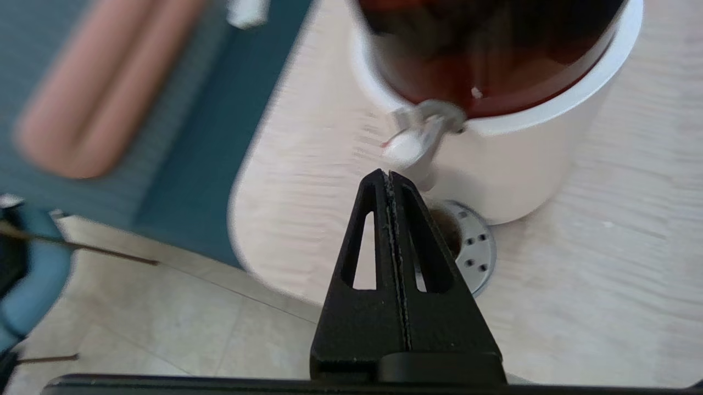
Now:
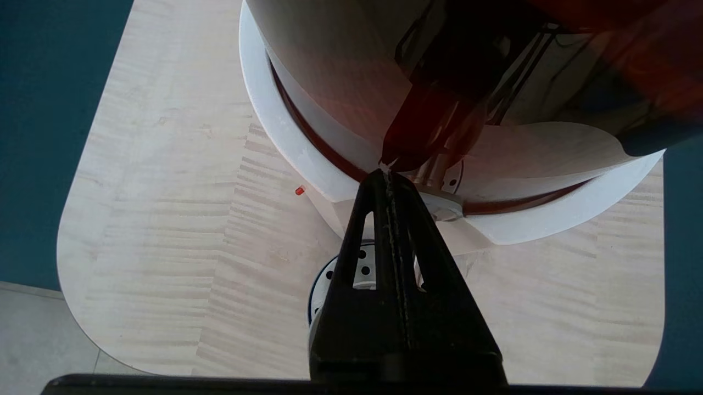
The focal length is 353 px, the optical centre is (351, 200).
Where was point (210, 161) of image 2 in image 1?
[332, 149]
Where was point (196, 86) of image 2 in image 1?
[329, 99]
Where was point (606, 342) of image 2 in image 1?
[676, 318]
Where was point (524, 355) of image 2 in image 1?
[580, 318]
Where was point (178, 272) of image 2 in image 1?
[302, 223]
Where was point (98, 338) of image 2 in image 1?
[247, 262]
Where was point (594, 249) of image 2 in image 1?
[665, 230]
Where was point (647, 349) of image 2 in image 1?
out of view
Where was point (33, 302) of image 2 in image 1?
[195, 283]
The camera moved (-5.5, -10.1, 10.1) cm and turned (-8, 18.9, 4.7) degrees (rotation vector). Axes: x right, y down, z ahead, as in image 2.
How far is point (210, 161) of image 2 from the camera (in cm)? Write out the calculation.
In image 1: (332, 149)
Lens distortion: small
With the camera's turn undone = (332, 149) rotated by (8, -18.9, -4.7) degrees = (199, 98)
Shift in y = 98 − 161 = -63 px
Pixels from centre = 98 − 200 = -102 px
Depth = (focal length × move down − pixels from centre × move ahead) ÷ shift = (353 × (-10.1) − (-102) × 10.1) ÷ (-63) = (-3565.3 − (-1030.2)) ÷ (-63) = -2535.1 ÷ (-63) = 40.2 cm
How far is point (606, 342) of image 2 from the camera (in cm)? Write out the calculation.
In image 1: (676, 318)
Lens distortion: too large to triangulate
Estimated depth ≈ 34.7 cm
